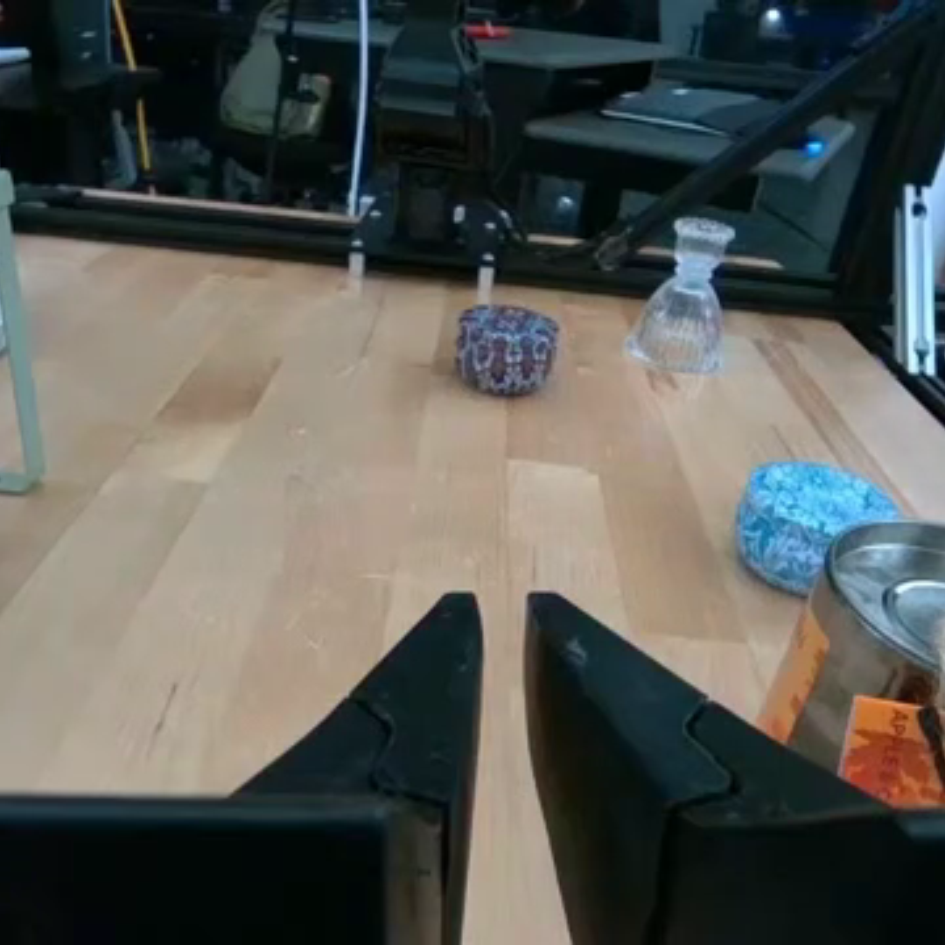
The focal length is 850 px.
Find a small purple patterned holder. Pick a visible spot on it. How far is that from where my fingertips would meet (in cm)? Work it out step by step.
Where the fingertips would meet: pixel (496, 630), depth ≈ 11.0 cm
Small purple patterned holder: pixel (505, 339), depth ≈ 50.7 cm
Ahead = object depth - fingertip depth = 50.7 - 11.0 = 39.7 cm
Right of the fingertips ≈ 4.2 cm
Down from the fingertips ≈ -10.3 cm
Total distance = √(ahead² + right² + down²) = √(39.7² + 4.2² + (-10.3)²) = 41.2 cm
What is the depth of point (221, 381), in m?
0.512
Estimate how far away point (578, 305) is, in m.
0.699
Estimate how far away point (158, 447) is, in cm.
43.9
